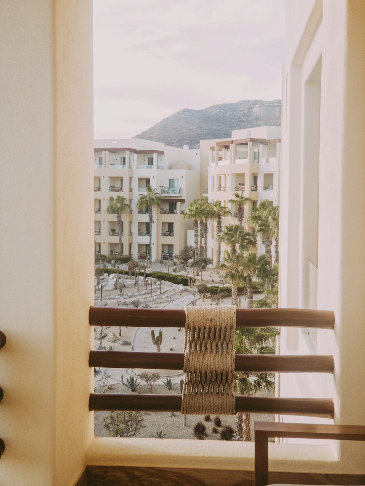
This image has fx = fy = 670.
- Give me the depth of the balcony railing @ (240, 360). Answer in m. Just the number.
= 3.13
- What is the depth value of the wooden railing bar @ (238, 362)? Answer in m. Just the number.
= 3.12
- Work out how far the surface at (48, 10) is from the camera's viewpoint. Answer in m. Just the number.
= 2.75
- In this picture, how far from the camera is the surface at (360, 211)? Answer in m. Just the number.
= 2.96
- Depth of the surface at (58, 236) from the viewer? Answer in m. Just the number.
= 2.83
